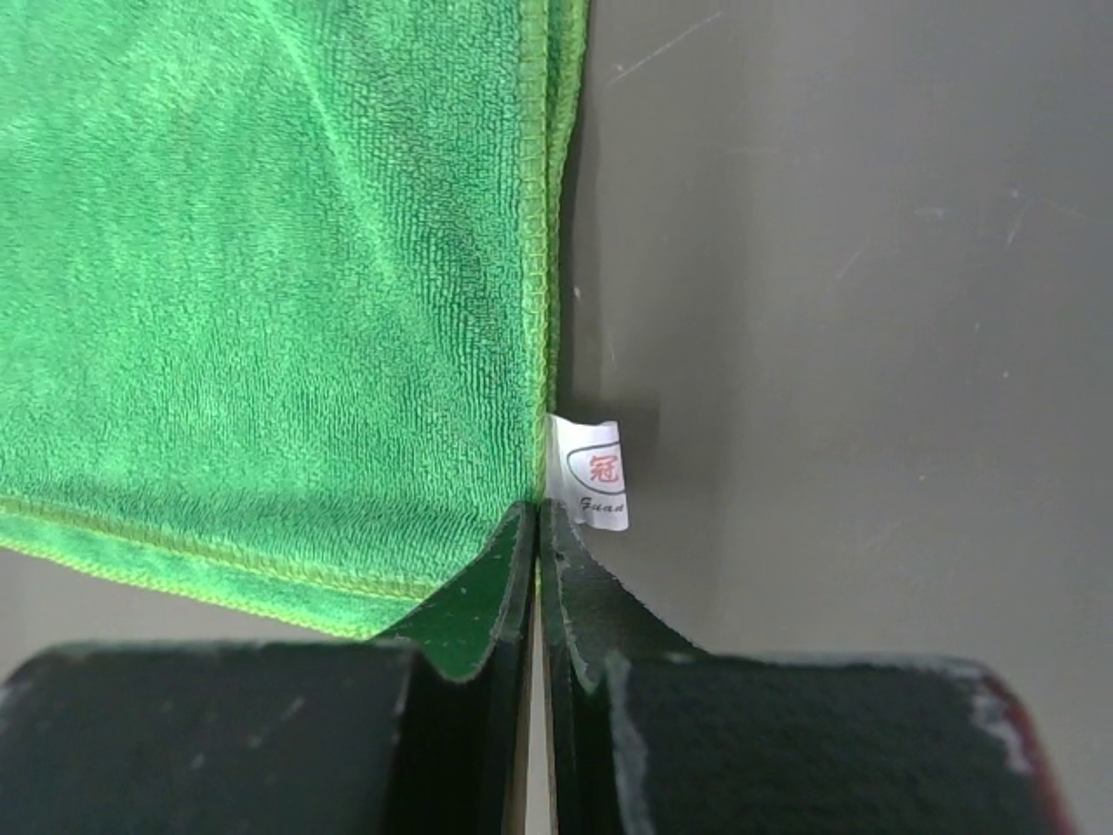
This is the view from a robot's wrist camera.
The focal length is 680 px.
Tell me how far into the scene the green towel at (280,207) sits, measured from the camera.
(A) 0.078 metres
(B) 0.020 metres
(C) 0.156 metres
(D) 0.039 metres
(C)

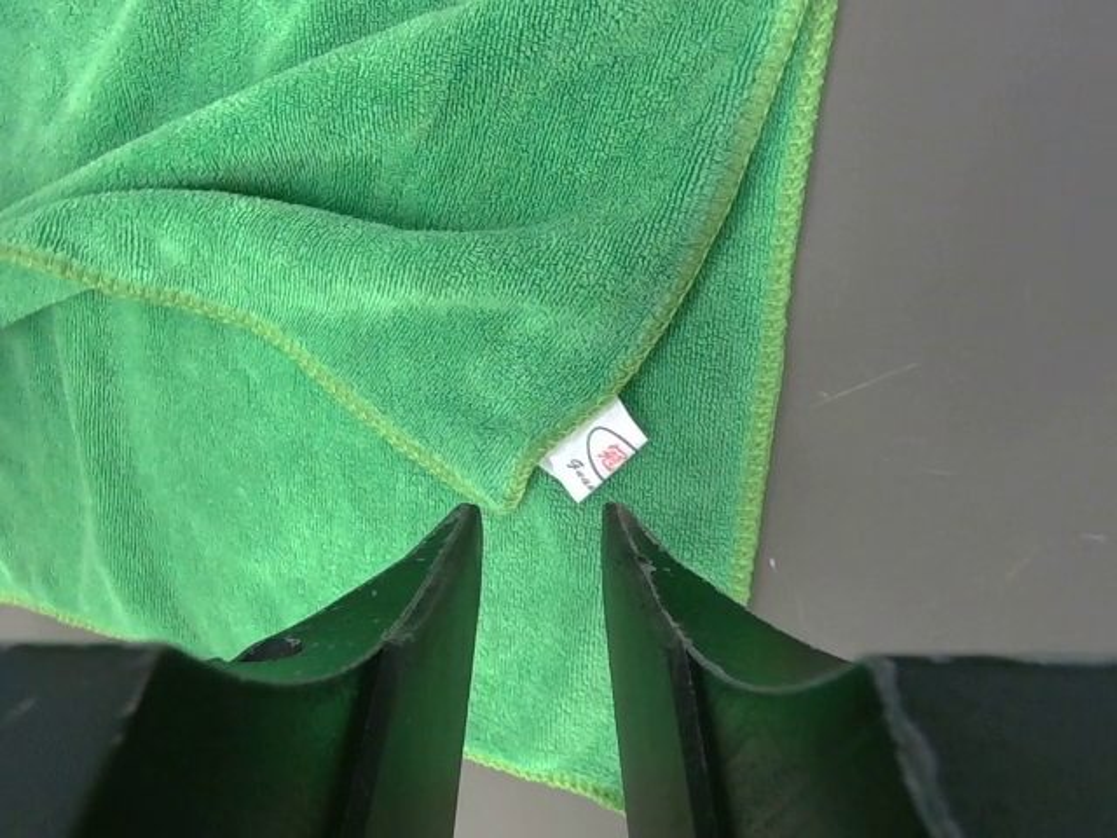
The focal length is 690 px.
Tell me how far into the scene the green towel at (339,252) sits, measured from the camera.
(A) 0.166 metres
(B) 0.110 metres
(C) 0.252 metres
(A)

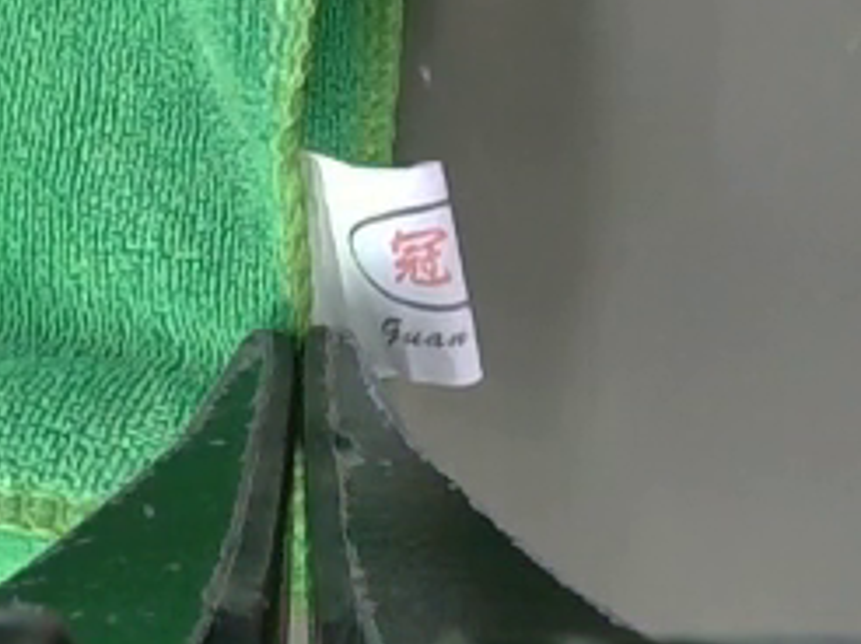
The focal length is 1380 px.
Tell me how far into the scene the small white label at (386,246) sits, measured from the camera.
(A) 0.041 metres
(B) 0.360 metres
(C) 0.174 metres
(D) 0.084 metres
(C)

